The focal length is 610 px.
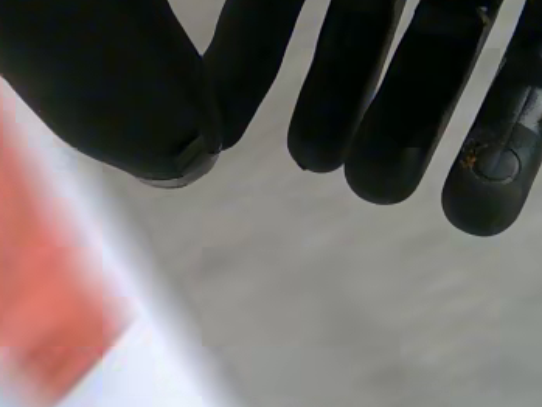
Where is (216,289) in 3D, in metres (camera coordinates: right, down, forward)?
(-0.050, 0.081, 0.573)

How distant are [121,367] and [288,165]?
249 millimetres

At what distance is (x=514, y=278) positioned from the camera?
527mm

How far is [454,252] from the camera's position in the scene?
1.763ft

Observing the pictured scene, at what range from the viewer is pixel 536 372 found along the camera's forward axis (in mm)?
520

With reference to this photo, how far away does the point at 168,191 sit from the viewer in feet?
1.920

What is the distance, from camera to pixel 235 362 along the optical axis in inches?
22.32

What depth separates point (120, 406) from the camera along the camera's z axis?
583 millimetres

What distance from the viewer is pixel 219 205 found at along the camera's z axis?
1.891 feet

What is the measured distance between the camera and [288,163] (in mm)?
567

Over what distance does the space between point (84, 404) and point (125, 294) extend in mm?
114

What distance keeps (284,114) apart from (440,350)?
0.256 metres

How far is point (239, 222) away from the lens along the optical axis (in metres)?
0.572

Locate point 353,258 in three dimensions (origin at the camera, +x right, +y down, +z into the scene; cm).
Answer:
(7.5, 5.0, 55.3)

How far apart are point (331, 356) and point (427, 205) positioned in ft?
0.530

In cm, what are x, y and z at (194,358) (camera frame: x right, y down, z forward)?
(-7.1, 14.5, 57.4)

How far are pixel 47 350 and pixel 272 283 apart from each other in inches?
9.11

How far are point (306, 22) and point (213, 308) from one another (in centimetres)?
27.9
